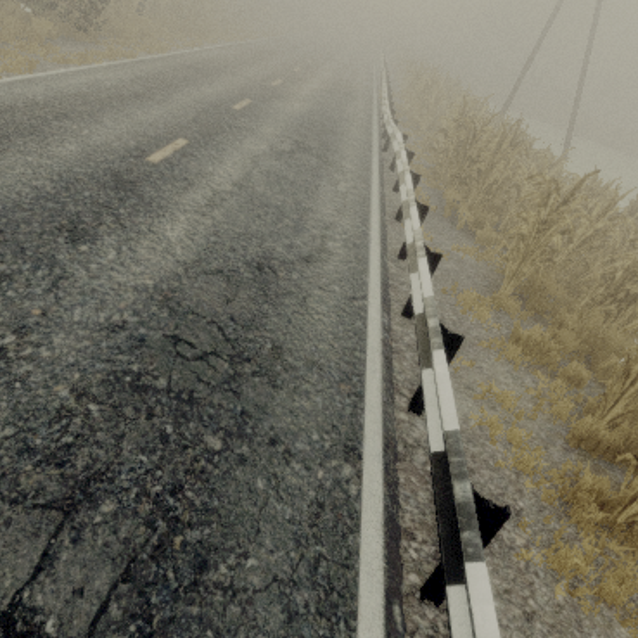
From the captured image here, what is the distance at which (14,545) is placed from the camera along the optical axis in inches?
104

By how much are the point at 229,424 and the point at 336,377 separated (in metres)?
1.40

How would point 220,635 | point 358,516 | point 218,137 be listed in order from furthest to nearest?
point 218,137
point 358,516
point 220,635

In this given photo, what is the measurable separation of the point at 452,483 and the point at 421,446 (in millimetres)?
1792

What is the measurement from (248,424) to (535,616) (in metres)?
2.34

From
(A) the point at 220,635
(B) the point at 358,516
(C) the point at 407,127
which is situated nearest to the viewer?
(A) the point at 220,635

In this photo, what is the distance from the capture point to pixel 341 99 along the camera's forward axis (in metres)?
21.1

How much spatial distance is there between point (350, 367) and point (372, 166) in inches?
351

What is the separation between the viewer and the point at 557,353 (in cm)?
739

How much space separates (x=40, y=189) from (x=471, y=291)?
20.4ft

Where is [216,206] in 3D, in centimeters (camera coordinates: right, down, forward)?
(-143, -153, 757)

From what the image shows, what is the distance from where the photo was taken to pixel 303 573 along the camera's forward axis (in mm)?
3219

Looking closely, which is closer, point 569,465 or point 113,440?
point 113,440

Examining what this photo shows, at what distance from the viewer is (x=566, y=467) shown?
17.2ft

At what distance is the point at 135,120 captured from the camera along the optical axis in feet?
32.5

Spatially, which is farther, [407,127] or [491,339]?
[407,127]

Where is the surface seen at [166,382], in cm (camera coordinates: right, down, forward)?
(-118, 50, 413)

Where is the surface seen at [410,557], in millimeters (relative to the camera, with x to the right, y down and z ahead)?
(612, 1640, 3810)

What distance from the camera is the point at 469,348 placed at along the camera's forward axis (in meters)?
7.05

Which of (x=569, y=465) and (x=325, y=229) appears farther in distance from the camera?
(x=325, y=229)

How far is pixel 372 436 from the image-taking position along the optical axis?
4611 millimetres

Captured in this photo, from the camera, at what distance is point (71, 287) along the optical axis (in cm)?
472

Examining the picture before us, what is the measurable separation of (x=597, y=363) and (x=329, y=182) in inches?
219
